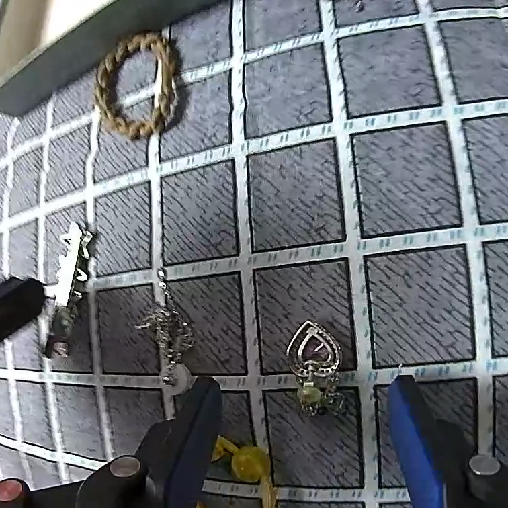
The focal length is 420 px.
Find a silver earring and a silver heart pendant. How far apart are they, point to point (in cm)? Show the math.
Silver earring: at (172, 335), depth ~ 15.6 cm
Silver heart pendant: at (313, 355), depth ~ 13.9 cm
Offset in the image plane ~ 5.5 cm
Depth offset = 15.6 - 13.9 = 1.7 cm
Straight-line distance = sqrt(offset in the image plane**2 + depth offset**2) = sqrt(5.5**2 + 1.7**2) = 5.8 cm
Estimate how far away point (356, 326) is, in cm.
13.6
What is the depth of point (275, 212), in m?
0.145
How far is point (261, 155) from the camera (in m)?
0.148
